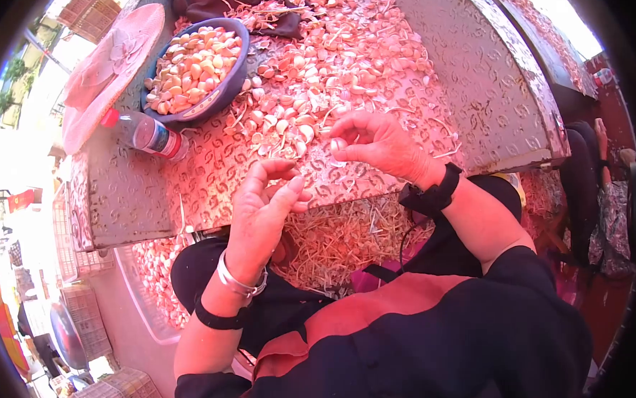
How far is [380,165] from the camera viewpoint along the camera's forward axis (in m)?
0.25

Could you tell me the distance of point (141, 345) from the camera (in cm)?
90.9

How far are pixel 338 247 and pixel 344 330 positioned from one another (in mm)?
433

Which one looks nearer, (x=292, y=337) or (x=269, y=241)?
(x=269, y=241)

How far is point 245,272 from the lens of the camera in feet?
0.65

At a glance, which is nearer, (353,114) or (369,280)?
(353,114)

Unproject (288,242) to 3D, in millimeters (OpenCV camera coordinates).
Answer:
(-99, 149, 739)

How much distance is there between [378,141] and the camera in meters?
0.25

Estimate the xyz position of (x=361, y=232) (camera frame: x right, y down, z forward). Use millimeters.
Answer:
(138, 104, 679)

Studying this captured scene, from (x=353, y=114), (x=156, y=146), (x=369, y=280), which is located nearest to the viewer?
(x=353, y=114)

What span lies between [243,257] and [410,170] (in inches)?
8.33

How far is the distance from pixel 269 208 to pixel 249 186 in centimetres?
3.2

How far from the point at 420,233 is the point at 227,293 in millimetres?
669

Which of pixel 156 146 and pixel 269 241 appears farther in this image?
pixel 156 146

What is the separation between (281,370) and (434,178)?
0.32m

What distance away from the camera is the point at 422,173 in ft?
0.82

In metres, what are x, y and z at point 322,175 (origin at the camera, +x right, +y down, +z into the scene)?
(0.007, -0.043, 0.396)

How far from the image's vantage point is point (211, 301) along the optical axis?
19.6 cm

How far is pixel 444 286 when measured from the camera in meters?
0.23

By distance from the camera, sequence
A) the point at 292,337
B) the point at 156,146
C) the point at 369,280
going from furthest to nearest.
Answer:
the point at 369,280 → the point at 156,146 → the point at 292,337

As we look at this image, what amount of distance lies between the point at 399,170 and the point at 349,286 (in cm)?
56.3

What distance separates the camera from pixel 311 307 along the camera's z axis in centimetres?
41.0

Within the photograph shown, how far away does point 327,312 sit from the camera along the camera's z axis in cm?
29.2
